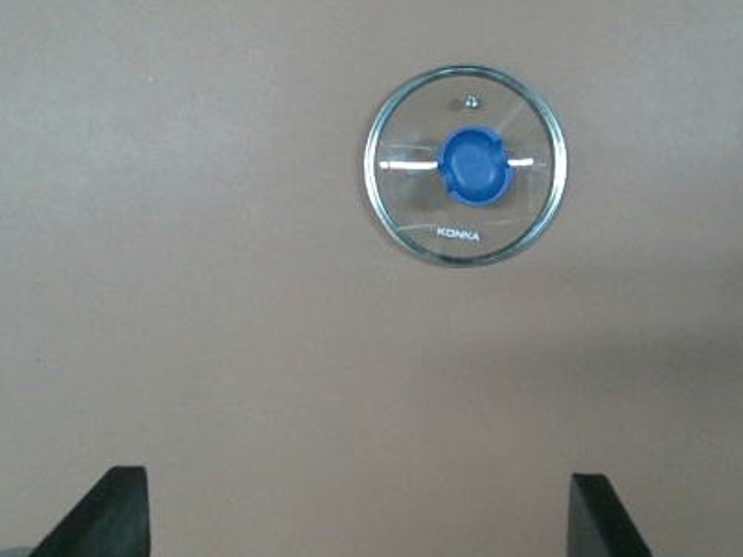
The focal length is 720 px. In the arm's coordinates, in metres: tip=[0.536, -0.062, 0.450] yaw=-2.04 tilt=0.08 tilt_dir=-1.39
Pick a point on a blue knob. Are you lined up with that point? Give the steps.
Blue knob: at (475, 168)
Going straight down, the gripper lands at: (361, 296)
Error right in the picture ≈ 0.093 m
Error up in the picture ≈ 0.106 m
Picture right, in the arm's axes = (cos(yaw), sin(yaw)) = (cos(-2.04), sin(-2.04)) = (-0.452, -0.892)
Picture up, in the arm's axes = (-sin(yaw), cos(yaw)) = (0.892, -0.452)
Move = error right × picture right + error up × picture up = 0.093 × (-0.452, -0.892) + 0.106 × (0.892, -0.452) = (0.053, -0.131) m
Target = tip + move = (0.536, -0.062) + (0.053, -0.131) = (0.589, -0.193) m
Length of the move = √(0.053² + (-0.131)²) = 0.141 m
Lined up (within 0.02 m)? 0.141 ≥ 0.02, so no
